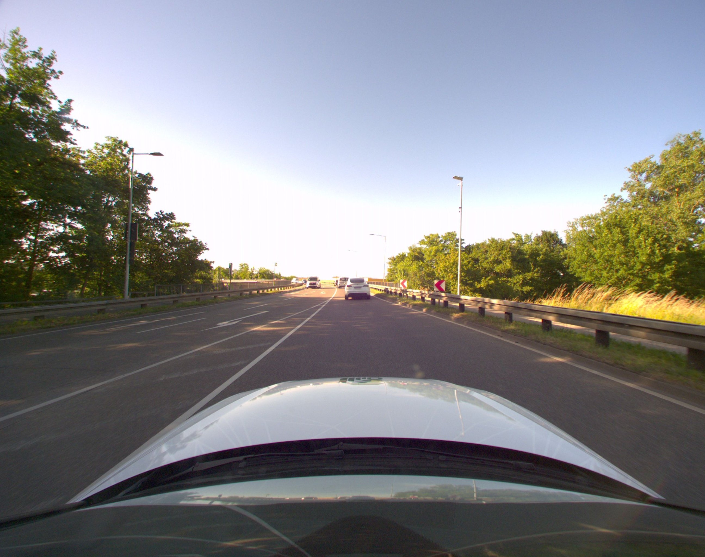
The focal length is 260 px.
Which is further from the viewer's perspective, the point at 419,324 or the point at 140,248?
the point at 140,248

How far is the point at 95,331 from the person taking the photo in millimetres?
8586

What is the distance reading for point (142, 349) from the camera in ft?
19.9

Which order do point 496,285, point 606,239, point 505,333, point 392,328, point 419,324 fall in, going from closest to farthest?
point 505,333 → point 392,328 → point 419,324 → point 496,285 → point 606,239

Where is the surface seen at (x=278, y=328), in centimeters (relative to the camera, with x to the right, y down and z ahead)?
(-250, 163, 839)

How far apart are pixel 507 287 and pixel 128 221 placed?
32.7 m

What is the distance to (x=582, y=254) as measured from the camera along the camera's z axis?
113 ft

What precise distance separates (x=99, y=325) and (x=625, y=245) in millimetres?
46908

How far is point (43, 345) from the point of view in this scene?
6645mm

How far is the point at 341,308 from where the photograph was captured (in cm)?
1368

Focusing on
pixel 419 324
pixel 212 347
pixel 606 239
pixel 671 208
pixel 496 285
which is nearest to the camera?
pixel 212 347

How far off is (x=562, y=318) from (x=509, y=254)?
32687mm

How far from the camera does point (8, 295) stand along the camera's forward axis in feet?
40.3

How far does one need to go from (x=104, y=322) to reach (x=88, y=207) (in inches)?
191

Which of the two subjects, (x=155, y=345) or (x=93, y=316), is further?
(x=93, y=316)

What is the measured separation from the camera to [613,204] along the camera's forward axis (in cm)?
4508

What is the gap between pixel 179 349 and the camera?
6.08 metres

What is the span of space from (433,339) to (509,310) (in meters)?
2.48

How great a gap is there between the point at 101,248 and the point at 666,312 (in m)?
22.2

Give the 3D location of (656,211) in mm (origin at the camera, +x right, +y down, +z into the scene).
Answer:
(42894, -9263, 37769)

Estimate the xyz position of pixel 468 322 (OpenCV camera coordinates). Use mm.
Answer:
(3567, 1464, 8501)

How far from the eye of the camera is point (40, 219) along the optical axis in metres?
13.3

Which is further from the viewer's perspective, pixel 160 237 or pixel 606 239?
pixel 606 239
